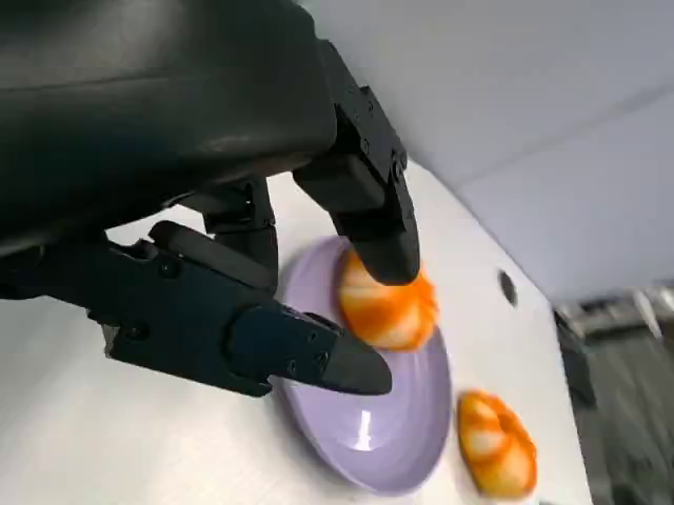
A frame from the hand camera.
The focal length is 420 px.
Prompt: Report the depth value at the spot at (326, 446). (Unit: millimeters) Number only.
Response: 271

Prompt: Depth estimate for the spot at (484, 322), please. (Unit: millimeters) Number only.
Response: 539

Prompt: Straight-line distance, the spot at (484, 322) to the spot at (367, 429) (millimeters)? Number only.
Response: 285

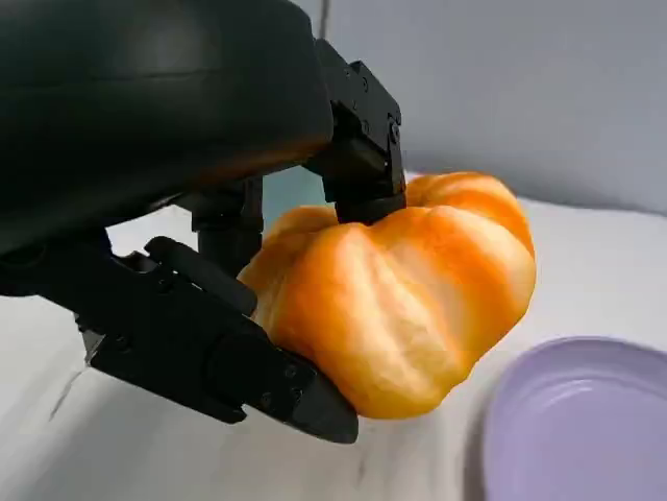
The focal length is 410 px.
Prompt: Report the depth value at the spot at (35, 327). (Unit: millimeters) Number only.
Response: 224

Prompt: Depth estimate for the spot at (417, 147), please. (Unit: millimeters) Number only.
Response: 469

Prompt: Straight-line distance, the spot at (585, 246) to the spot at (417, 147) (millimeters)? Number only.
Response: 202

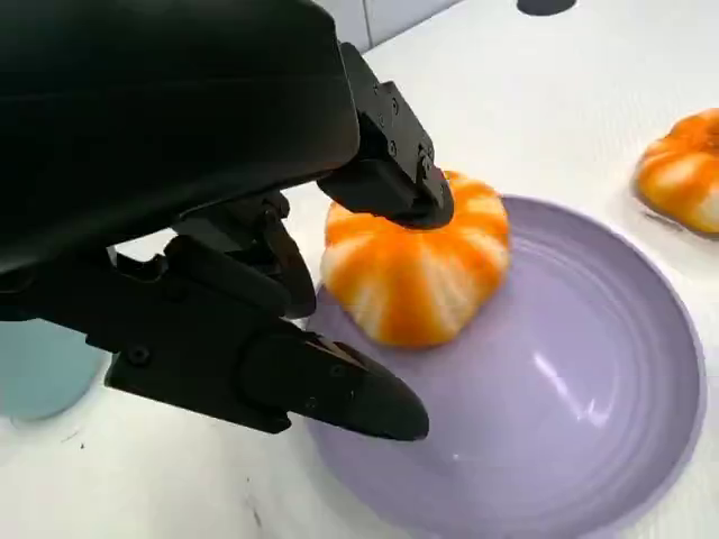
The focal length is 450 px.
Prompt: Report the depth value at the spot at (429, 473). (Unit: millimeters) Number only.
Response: 218

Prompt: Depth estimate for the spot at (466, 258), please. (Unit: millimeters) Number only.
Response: 225

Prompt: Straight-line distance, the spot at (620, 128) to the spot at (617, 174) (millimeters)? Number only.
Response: 48

